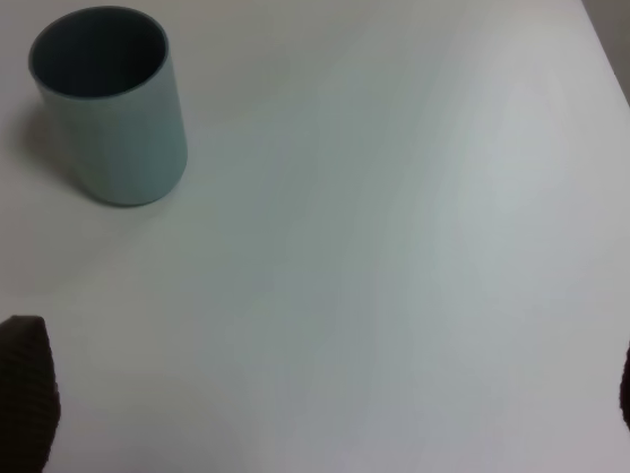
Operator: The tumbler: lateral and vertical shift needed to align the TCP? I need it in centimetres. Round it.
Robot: 10 centimeters to the left / 0 centimeters up.
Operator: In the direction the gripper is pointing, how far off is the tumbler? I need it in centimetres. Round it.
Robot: Roughly 21 centimeters.
